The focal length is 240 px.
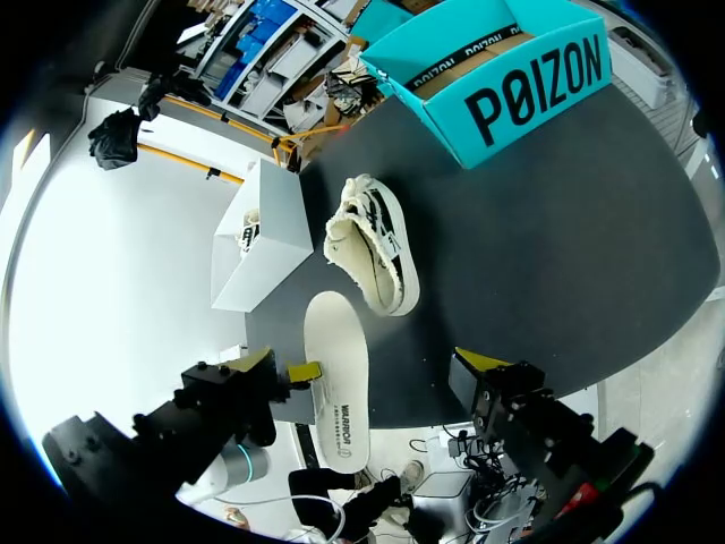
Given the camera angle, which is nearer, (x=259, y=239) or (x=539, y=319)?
(x=539, y=319)

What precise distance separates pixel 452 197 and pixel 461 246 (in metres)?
0.082

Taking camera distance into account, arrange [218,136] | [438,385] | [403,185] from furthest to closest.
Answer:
[218,136], [403,185], [438,385]

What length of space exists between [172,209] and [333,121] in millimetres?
1563

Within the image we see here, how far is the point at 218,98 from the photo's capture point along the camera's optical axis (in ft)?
4.842

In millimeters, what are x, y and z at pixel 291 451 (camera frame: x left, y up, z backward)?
(560, -1391, -1373)

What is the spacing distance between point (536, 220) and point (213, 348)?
5.557 ft

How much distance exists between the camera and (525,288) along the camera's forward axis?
0.254 meters

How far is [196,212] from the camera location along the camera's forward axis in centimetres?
147.7

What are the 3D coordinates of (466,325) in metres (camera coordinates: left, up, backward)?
(-0.138, -0.076, -0.298)

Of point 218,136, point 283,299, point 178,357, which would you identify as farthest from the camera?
point 218,136

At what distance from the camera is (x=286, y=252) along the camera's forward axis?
0.509 meters

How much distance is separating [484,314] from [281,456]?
1.836m

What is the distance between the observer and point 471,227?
0.316 metres

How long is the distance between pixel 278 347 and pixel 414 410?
40.5 cm

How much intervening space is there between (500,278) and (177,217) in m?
1.928

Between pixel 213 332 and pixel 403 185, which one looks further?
pixel 213 332

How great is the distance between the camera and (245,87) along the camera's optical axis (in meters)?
1.493

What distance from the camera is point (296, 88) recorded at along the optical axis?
1.969 meters

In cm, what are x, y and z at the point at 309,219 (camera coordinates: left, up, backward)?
(13.8, 12.8, -57.9)

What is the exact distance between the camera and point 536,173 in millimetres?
255

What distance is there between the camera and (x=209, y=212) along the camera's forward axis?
156.7 cm

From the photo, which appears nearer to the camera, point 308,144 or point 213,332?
point 213,332
